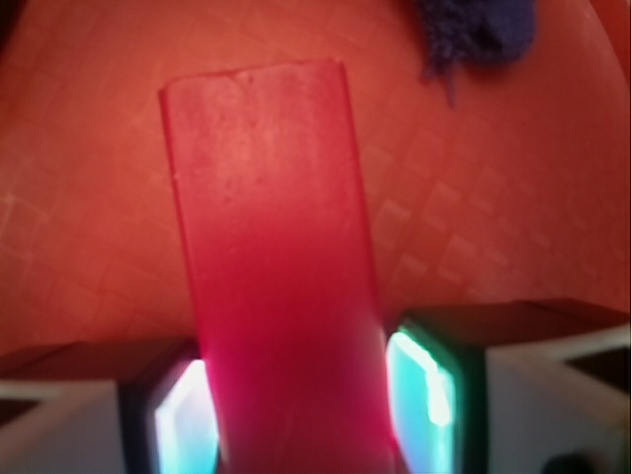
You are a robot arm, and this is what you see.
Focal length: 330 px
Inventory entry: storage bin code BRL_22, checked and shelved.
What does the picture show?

A close-up shows a red block between two gripper fingers on a reddish-orange textured surface, with a bit of dark blue fabric near the top.

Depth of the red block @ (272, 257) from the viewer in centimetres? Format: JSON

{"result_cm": 4.9}

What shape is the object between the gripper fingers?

It is a long rectangular block.

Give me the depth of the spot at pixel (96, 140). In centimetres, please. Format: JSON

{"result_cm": 6.0}

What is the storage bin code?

The storage bin code is BRL_22.

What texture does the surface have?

It has a woven-looking pattern of small raised patches.

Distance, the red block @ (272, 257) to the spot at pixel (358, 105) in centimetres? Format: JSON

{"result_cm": 3.8}

